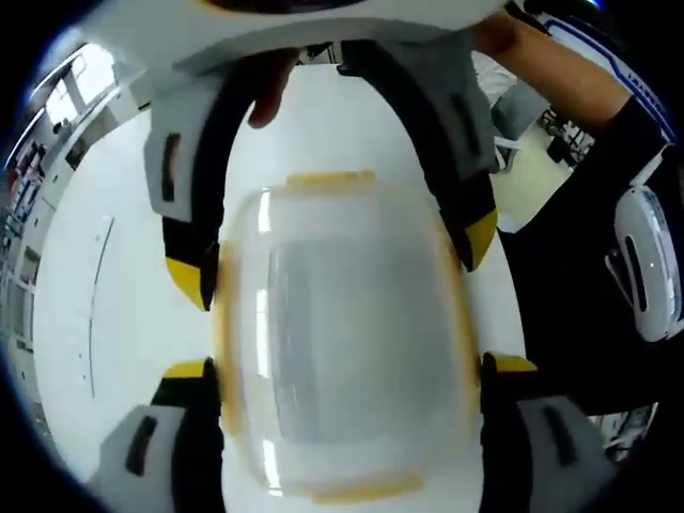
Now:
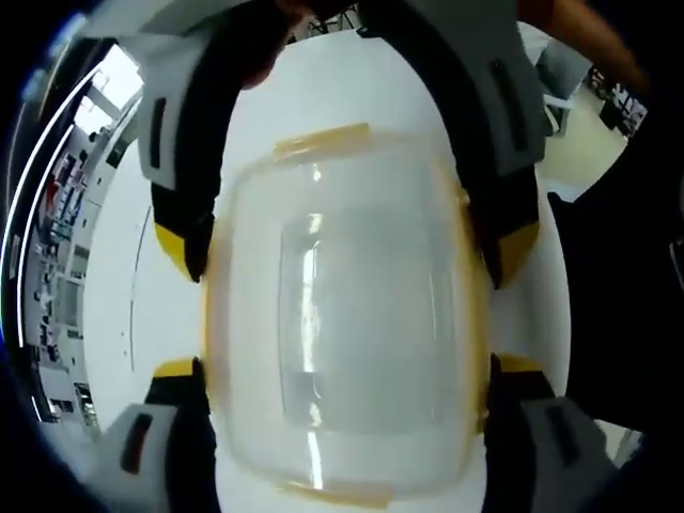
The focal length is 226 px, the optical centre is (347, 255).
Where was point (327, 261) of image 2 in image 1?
[327, 282]
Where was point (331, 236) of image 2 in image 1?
[331, 261]
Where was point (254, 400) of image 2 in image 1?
[261, 420]
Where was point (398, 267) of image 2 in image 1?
[392, 289]
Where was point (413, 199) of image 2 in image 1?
[400, 234]
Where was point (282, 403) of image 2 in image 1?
[292, 419]
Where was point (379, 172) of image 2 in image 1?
[371, 210]
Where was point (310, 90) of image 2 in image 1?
[302, 124]
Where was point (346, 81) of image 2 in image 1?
[337, 121]
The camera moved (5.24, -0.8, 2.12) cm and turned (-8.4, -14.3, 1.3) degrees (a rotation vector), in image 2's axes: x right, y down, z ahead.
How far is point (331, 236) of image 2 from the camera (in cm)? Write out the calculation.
Same point in image 1: (331, 261)
Lens distortion: small
With the camera's turn undone = (331, 261) rotated by (8.4, 14.3, -1.3) degrees = (388, 227)
Disparity in x = 388 − 331 = 57 px
Pixels from centre = 388 − 347 = 41 px
Depth = (focal length × move right − pixels from centre × move ahead) ÷ disparity = (226 × 5.24 − 41 × 2.12) ÷ 57 = (1184.24 − 86.92) ÷ 57 = 1097.32 ÷ 57 = 19.3 cm
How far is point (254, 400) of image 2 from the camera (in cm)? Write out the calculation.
Same point in image 1: (261, 420)
Lens distortion: too large to triangulate
Depth ≈ 16.1 cm
